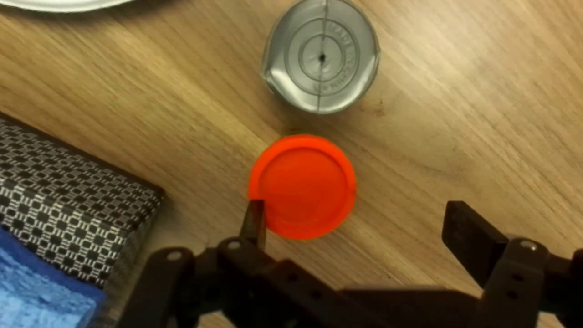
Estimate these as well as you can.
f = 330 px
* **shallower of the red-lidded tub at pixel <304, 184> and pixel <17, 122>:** The red-lidded tub at pixel <304, 184>
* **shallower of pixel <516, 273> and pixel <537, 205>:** Pixel <516, 273>
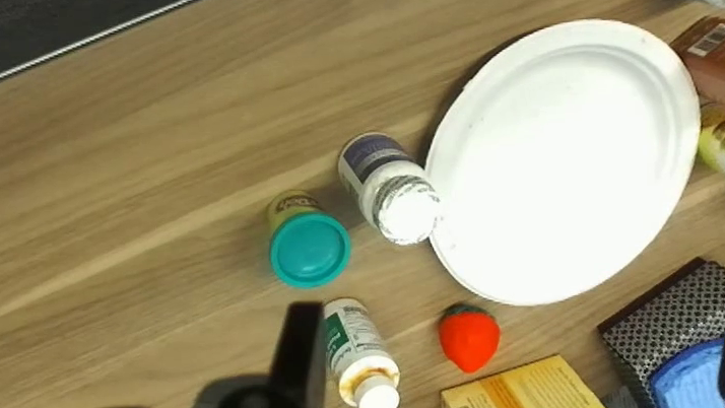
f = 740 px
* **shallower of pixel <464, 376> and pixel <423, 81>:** Pixel <423, 81>
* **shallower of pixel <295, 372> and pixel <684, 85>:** Pixel <295, 372>
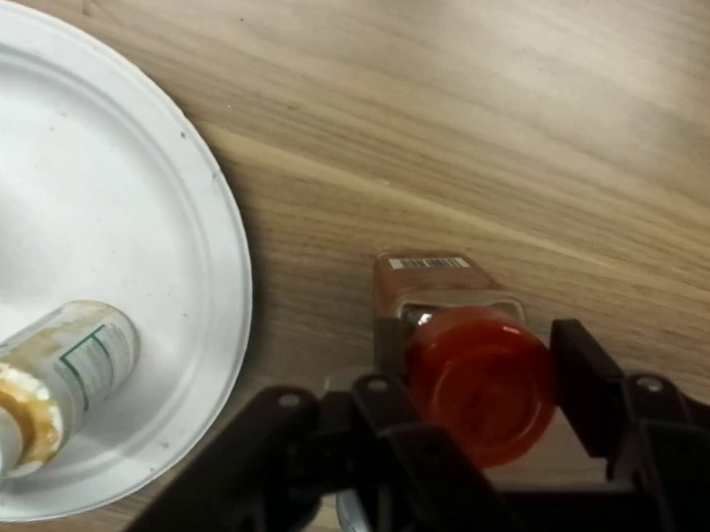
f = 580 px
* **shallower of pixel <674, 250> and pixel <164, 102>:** Pixel <164, 102>
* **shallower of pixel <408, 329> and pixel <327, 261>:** Pixel <408, 329>
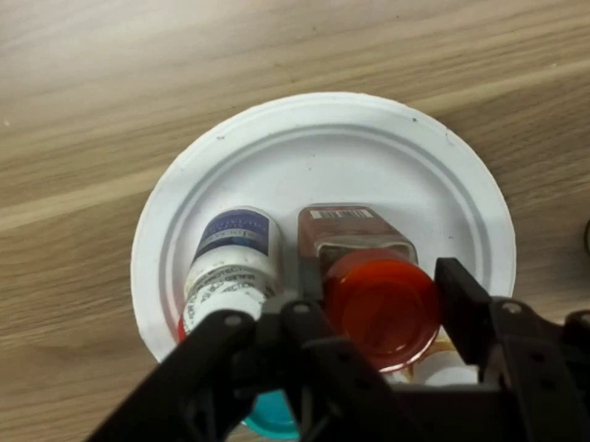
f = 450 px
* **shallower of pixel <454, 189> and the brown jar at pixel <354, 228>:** The brown jar at pixel <354, 228>
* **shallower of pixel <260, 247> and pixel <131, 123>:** Pixel <260, 247>
